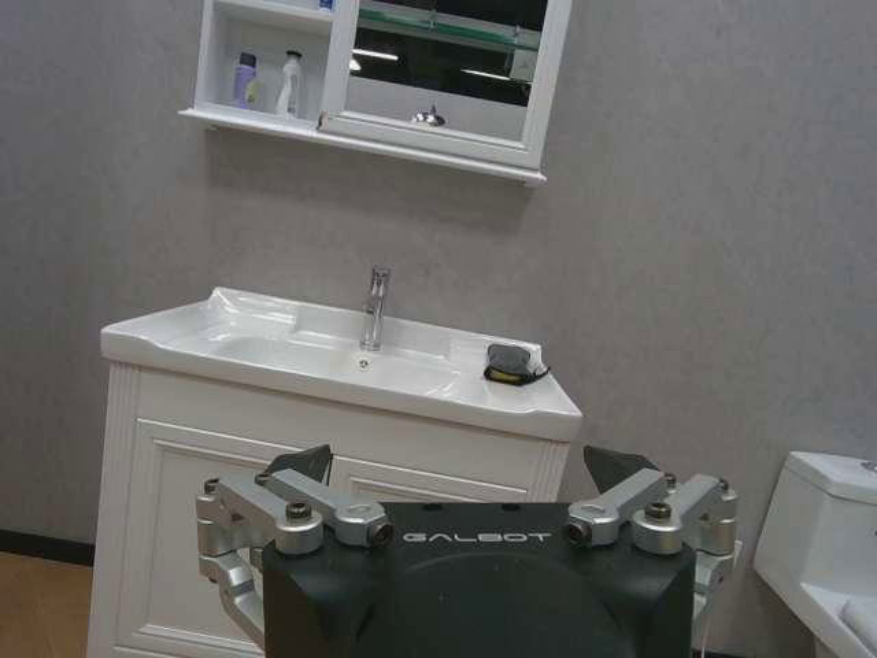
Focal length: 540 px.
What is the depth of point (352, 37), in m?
1.04
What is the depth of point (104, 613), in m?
0.88
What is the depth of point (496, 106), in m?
1.07
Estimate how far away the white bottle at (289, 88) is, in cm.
109.6
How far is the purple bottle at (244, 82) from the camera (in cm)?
109.0
